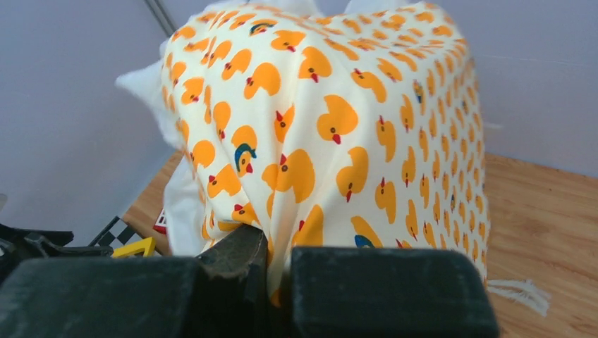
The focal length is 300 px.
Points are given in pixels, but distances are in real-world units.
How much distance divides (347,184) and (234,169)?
0.133 feet

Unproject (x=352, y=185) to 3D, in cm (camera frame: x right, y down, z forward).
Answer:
(2.0, 0.7, 10.9)

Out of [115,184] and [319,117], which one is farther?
[115,184]

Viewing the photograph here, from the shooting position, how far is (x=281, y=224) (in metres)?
0.095

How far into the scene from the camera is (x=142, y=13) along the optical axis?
0.745m

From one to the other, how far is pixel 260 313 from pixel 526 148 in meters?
0.692

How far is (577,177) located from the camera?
567 millimetres

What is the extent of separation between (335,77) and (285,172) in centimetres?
4.4

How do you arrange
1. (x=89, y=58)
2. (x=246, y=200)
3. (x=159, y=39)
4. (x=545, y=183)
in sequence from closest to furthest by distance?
(x=246, y=200), (x=545, y=183), (x=89, y=58), (x=159, y=39)

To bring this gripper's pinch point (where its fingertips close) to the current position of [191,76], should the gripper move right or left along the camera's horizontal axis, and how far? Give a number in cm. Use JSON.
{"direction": "left", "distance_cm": 4.4}

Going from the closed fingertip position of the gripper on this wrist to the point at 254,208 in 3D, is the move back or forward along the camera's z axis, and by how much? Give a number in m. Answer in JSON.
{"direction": "back", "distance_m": 0.050}

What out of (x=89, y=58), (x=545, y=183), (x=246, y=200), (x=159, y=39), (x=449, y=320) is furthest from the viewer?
(x=159, y=39)

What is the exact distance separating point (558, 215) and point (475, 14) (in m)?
0.388

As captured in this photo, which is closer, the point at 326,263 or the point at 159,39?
the point at 326,263

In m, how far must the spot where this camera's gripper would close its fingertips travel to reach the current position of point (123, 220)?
0.776

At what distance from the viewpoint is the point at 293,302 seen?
31 millimetres

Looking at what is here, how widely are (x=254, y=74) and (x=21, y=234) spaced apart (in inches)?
18.31

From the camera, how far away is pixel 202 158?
12.1 centimetres

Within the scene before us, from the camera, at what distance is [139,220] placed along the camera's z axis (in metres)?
0.760

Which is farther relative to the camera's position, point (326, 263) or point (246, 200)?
point (246, 200)

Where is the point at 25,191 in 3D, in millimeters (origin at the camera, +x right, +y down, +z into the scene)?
(-578, 51, 640)

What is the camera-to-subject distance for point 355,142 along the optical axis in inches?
4.39

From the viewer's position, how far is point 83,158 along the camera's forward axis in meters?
0.722

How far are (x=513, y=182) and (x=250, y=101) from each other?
0.656 m

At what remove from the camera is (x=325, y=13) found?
1.816ft

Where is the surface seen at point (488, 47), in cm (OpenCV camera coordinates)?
(30.0, -18.7, 46.7)

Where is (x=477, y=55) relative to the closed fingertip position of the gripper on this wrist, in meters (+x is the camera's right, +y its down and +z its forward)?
(0.298, -0.199, 0.335)
